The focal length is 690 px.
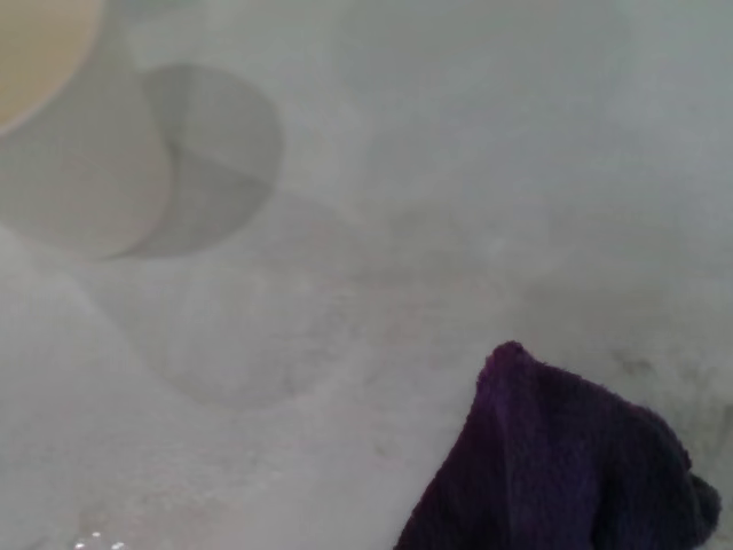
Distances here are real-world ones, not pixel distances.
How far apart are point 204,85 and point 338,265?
8.1 centimetres

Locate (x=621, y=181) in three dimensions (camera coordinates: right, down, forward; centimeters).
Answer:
(7.8, -3.0, 22.0)

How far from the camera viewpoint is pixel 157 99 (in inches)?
9.30

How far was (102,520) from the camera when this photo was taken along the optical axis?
0.632 feet

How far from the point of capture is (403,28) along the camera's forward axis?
243mm

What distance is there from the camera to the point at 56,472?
198mm

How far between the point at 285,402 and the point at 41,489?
0.236 ft

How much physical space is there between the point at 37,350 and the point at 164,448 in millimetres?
51

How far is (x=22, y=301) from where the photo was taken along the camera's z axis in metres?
0.22

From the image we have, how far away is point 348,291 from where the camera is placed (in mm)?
211

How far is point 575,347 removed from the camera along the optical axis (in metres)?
0.20

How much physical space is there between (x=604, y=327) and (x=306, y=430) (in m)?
0.09

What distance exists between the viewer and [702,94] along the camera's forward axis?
230mm

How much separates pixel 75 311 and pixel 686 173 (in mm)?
195

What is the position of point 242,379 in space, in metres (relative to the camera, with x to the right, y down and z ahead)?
(-0.039, 0.030, 0.203)

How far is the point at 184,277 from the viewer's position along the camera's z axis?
215 millimetres

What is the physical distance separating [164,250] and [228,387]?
50mm

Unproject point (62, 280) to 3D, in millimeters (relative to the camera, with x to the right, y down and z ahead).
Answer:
(-97, 1, 218)
